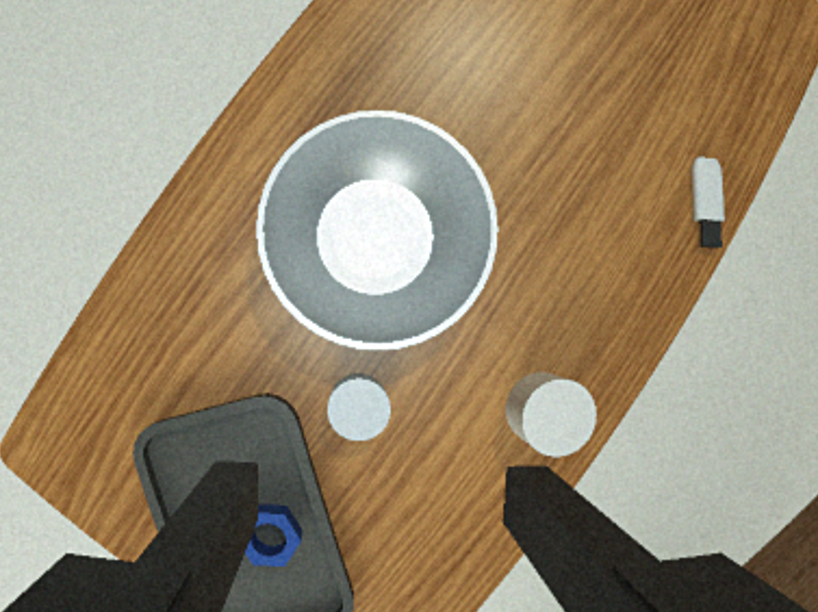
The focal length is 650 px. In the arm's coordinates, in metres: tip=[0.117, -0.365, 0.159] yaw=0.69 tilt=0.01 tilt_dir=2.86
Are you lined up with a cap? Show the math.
Cap: at (359, 406)
Where the gripper would land: (367, 397)
Gap right in the image ≈ -0.004 m
Gap up in the image ≈ -0.005 m
Image right, in the arm's axes = (cos(yaw), sin(yaw)) = (cos(0.69), sin(0.69)) = (0.771, 0.637)
Image up, in the arm's axes = (-sin(yaw), cos(yaw)) = (-0.637, 0.771)
Move = gap right × image right + gap up × image up = -0.004 × (0.771, 0.637) + (-0.005) × (-0.637, 0.771) = (0.000, -0.006) m
Target = tip + move = (0.117, -0.365) + (0.000, -0.006) = (0.117, -0.371) m
Distance to move = √(0.000² + (-0.006)²) = 0.006 m
Lined up (within 0.02 m)? 0.006 < 0.02, so yes
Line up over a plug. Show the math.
Plug: at (708, 200)
Where the gripper would land: (367, 397)
Gap right in the image ≈ 0.210 m
Gap up in the image ≈ 0.118 m
Image right, in the arm's axes = (cos(yaw), sin(yaw)) = (cos(0.69), sin(0.69)) = (0.771, 0.637)
Image up, in the arm's axes = (-sin(yaw), cos(yaw)) = (-0.637, 0.771)
Move = gap right × image right + gap up × image up = 0.210 × (0.771, 0.637) + 0.118 × (-0.637, 0.771) = (0.087, 0.225) m
Target = tip + move = (0.117, -0.365) + (0.087, 0.225) = (0.204, -0.140) m
Distance to move = √(0.087² + 0.225²) = 0.241 m
Lined up before the move (within 0.02 m)? 0.241 ≥ 0.02, so no
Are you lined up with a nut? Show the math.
Nut: at (276, 552)
Where the gripper would land: (367, 397)
Gap right in the image ≈ -0.048 m
Gap up in the image ≈ -0.094 m
Image right, in the arm's axes = (cos(yaw), sin(yaw)) = (cos(0.69), sin(0.69)) = (0.771, 0.637)
Image up, in the arm's axes = (-sin(yaw), cos(yaw)) = (-0.637, 0.771)
Move = gap right × image right + gap up × image up = -0.048 × (0.771, 0.637) + (-0.094) × (-0.637, 0.771) = (0.023, -0.103) m
Target = tip + move = (0.117, -0.365) + (0.023, -0.103) = (0.140, -0.468) m
Distance to move = √(0.023² + (-0.103)²) = 0.106 m
Lined up (within 0.02 m)? 0.106 ≥ 0.02, so no
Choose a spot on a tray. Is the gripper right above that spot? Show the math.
Tray: at (285, 480)
Where the gripper would land: (367, 397)
Gap right in the image ≈ -0.045 m
Gap up in the image ≈ -0.054 m
Image right, in the arm's axes = (cos(yaw), sin(yaw)) = (cos(0.69), sin(0.69)) = (0.771, 0.637)
Image up, in the arm's axes = (-sin(yaw), cos(yaw)) = (-0.637, 0.771)
Move = gap right × image right + gap up × image up = -0.045 × (0.771, 0.637) + (-0.054) × (-0.637, 0.771) = (0.000, -0.070) m
Target = tip + move = (0.117, -0.365) + (0.000, -0.070) = (0.117, -0.435) m
Distance to move = √(0.000² + (-0.070)²) = 0.070 m
Lined up (within 0.02 m)? 0.070 ≥ 0.02, so no
